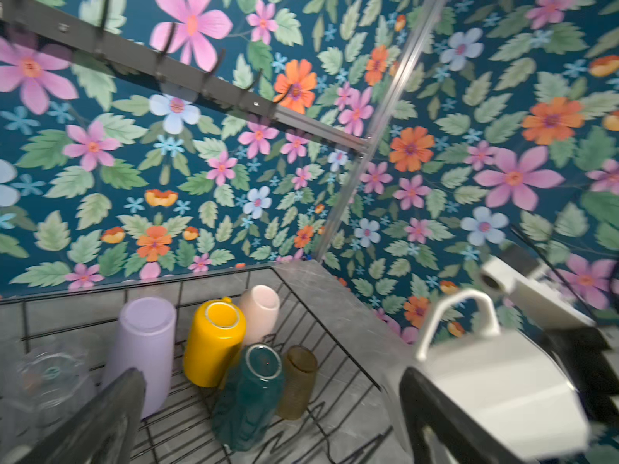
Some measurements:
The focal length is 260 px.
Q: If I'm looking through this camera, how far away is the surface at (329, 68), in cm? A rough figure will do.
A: 62 cm
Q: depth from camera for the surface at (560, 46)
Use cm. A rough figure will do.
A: 61 cm
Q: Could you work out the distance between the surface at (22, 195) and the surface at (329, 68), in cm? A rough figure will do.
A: 63 cm
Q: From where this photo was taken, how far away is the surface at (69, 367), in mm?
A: 236 mm
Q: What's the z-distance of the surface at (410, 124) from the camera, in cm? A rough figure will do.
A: 80 cm
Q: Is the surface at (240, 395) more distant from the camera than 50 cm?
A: Nope
